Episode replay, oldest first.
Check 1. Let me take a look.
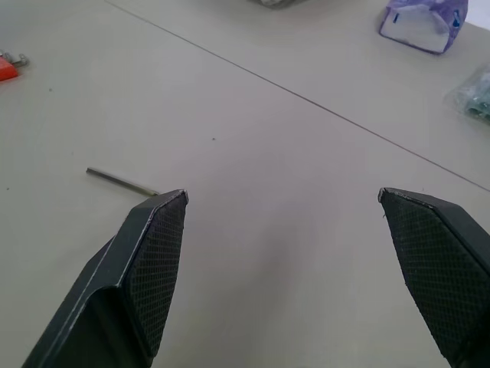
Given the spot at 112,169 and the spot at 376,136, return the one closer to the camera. the spot at 112,169
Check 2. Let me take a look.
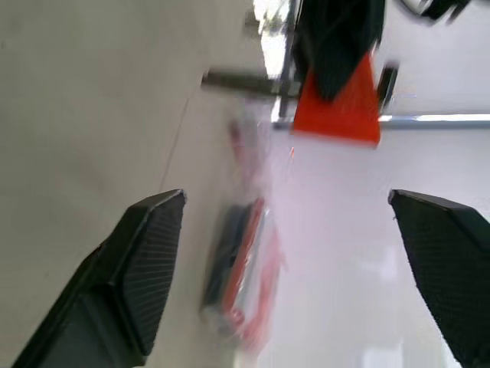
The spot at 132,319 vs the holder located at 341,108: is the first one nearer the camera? yes
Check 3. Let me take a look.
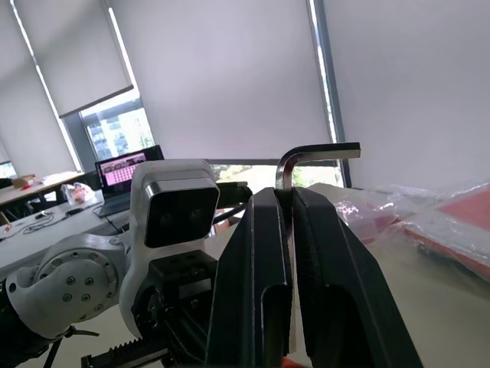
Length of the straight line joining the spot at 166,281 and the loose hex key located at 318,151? 10.1cm
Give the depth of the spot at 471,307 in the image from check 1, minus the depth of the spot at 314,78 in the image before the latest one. -6.3cm
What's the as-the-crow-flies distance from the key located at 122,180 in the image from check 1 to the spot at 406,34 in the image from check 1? 43.4cm
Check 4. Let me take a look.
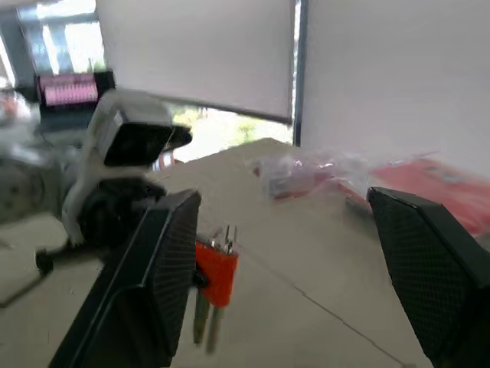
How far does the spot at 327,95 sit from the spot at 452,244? 86.7cm
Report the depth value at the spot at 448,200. 42.3cm
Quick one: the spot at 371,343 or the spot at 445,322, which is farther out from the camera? the spot at 371,343
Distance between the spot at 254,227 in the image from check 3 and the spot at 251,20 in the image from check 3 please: 111.2cm
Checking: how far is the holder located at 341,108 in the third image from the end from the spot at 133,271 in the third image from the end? 9.9cm
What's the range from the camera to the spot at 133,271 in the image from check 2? 6.3cm
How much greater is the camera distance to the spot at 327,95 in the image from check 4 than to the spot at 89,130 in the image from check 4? 66.3cm
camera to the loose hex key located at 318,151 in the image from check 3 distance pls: 10.1cm
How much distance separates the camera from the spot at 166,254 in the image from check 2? 8.2cm
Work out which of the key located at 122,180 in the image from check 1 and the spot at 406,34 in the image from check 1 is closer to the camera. the key located at 122,180 in the image from check 1
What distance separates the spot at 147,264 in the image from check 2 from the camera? 7.0cm
